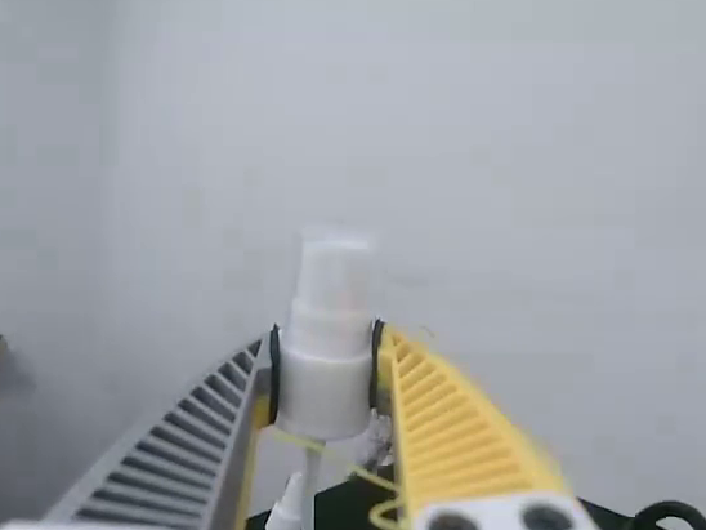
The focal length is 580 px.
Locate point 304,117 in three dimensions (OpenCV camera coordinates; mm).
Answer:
(-62, -188, 741)

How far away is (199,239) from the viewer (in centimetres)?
85.9

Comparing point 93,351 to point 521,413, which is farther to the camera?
point 93,351

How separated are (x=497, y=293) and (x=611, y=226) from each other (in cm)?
13.3

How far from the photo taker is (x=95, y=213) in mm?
957

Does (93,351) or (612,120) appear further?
(93,351)

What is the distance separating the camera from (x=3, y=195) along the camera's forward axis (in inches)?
40.88

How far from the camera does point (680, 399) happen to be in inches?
21.43

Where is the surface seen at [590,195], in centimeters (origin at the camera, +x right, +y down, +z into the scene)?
(23.1, -6.8, 57.0)

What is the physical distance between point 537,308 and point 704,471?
0.662ft

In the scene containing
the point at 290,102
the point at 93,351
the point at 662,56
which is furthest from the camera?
the point at 93,351

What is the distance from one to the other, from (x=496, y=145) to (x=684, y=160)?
0.576 ft

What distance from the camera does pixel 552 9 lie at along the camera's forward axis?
1.884 feet

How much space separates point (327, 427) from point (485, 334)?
0.536m

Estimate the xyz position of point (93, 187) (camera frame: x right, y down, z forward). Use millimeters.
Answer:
(-423, -126, 953)

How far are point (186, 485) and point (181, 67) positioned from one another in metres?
0.850

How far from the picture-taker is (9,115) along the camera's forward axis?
1007 millimetres

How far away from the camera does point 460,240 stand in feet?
2.126

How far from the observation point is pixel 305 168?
2.451 feet

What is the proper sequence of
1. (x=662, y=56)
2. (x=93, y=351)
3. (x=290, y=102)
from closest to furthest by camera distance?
(x=662, y=56)
(x=290, y=102)
(x=93, y=351)

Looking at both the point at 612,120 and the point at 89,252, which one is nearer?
the point at 612,120

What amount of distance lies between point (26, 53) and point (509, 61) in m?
0.820

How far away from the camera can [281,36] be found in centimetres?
74.8
